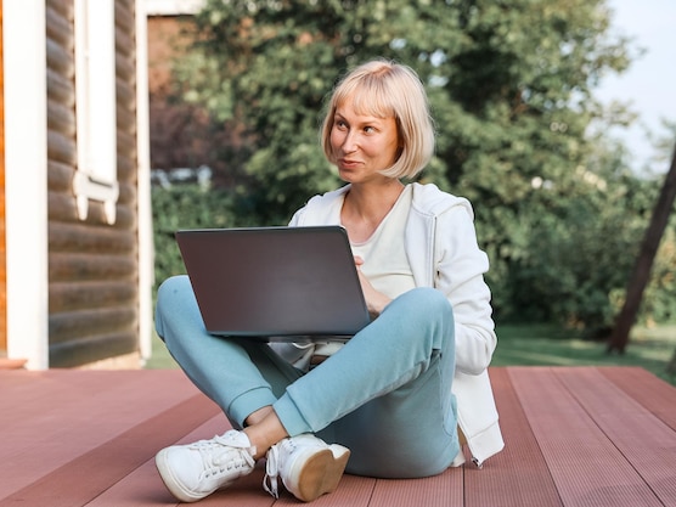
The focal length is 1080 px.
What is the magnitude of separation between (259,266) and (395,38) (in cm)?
926

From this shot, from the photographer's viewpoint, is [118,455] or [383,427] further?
[118,455]

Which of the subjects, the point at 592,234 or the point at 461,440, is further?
the point at 592,234

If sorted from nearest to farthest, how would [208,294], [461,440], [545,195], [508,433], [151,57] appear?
[208,294] → [461,440] → [508,433] → [545,195] → [151,57]

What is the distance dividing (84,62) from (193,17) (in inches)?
282

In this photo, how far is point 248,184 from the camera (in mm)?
13499

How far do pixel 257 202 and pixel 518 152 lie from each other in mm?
2877

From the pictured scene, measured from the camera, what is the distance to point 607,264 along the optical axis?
32.3 ft

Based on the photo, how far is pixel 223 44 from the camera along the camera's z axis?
40.0 ft

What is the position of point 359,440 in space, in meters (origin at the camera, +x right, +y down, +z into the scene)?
(0.04, 0.38, 2.21)

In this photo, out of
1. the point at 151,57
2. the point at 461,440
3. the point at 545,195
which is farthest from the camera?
the point at 151,57

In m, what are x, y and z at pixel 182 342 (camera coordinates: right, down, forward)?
(-0.31, 0.18, 2.15)

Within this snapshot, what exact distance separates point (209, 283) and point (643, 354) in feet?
21.1

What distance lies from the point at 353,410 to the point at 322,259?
1.01 ft

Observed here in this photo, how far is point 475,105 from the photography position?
12.1 m

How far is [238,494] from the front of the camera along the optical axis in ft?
6.89

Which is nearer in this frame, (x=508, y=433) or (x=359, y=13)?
(x=508, y=433)

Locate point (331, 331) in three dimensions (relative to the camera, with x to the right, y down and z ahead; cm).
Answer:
(-1, 15, 205)

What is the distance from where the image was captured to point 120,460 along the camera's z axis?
8.32 feet

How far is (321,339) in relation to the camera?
85.8 inches

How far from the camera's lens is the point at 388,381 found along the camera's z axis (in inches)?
77.6

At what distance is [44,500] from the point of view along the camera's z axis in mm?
2081

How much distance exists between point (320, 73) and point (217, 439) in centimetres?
959
